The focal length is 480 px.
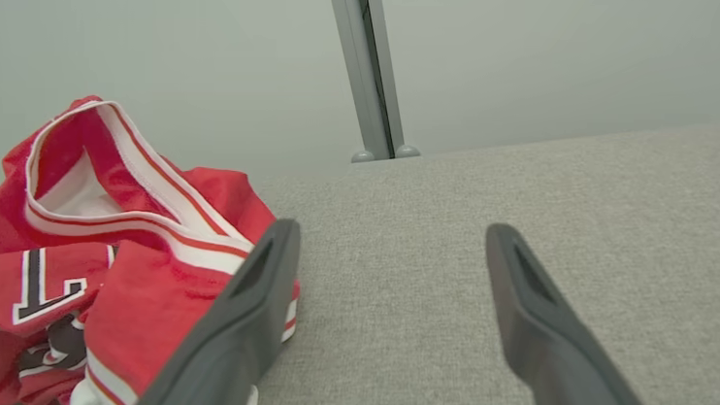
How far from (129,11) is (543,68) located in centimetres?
57.9

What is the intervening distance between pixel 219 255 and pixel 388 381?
0.307 feet

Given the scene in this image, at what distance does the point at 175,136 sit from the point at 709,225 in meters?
0.729

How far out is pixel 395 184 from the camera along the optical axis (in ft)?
1.265

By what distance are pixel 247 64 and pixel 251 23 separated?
0.058 metres

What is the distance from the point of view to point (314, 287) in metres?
0.280

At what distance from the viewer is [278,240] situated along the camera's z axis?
0.325 feet

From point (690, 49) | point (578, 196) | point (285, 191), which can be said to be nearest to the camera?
point (578, 196)

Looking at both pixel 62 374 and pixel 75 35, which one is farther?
pixel 75 35

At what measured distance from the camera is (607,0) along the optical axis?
56.9 cm

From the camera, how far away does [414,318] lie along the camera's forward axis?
0.244 meters

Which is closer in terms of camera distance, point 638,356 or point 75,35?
point 638,356

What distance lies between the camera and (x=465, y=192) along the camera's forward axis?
0.348 m

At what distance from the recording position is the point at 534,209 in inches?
12.10

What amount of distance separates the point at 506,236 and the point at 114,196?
23.7cm

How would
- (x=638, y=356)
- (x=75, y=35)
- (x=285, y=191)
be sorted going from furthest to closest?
1. (x=75, y=35)
2. (x=285, y=191)
3. (x=638, y=356)

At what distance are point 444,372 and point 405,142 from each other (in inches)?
21.12

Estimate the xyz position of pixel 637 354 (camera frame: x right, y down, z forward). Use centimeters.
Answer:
(12.3, 6.8, 19.9)

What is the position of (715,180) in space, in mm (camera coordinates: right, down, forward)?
(240, -15, 300)

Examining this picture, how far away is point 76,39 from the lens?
0.722 metres

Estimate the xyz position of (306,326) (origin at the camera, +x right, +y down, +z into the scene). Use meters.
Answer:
(-0.028, 0.066, 0.254)

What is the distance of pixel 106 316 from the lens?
7.26 inches

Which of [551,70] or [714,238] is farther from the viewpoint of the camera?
[551,70]
